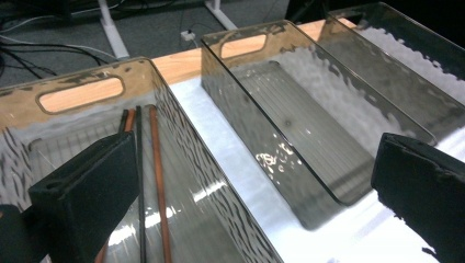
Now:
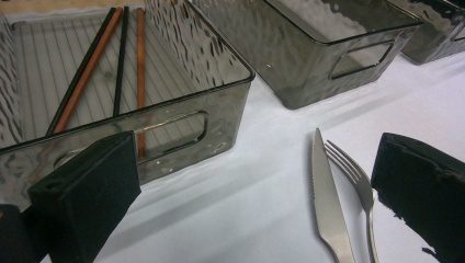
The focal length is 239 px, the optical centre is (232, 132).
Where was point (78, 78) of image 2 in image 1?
hidden
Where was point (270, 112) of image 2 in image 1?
[289, 236]
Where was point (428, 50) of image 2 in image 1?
[437, 138]
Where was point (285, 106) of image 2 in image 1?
[304, 227]
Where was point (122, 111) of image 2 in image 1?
[147, 254]
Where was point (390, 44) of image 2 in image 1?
hidden
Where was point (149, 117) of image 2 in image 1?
out of view
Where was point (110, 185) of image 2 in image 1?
on the gripper
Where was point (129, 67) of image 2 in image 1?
[149, 191]
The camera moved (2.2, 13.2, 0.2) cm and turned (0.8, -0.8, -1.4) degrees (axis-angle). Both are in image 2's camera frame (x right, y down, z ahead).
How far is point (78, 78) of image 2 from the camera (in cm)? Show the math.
In image 1: hidden, so can't triangulate
Depth by eye ≈ 22.1 cm
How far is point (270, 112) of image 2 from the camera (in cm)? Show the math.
In image 1: (289, 236)
Lens distortion: small
Without the rotation = (289, 236) rotated by (-0.8, 0.8, 1.4) degrees = (290, 242)
Disparity in y = 242 - 112 = 130 px
Pixels from centre = 242 - 132 = 110 px
Depth = (focal length × move down - pixels from centre × move ahead) / disparity = (239 × 13.2 - 110 × 0.2) / 130 = (3154.8 - 22) / 130 = 3132.8 / 130 = 24.1 cm
